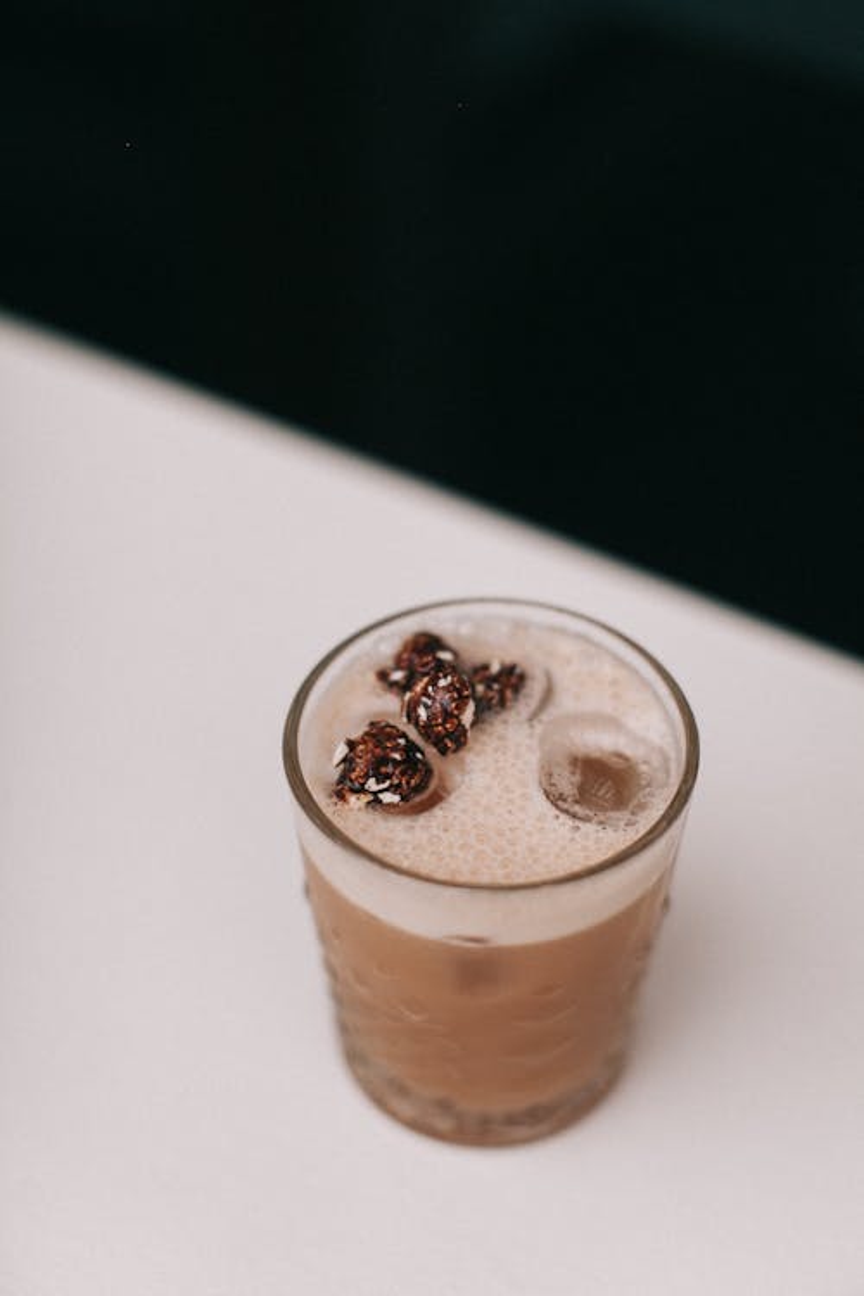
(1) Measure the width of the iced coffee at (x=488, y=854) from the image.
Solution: Best guess: 7.7 centimetres.
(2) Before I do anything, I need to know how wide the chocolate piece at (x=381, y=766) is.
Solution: Best guess: 1.9 centimetres.
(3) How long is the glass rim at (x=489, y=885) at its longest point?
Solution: I'd say 8.4 centimetres.
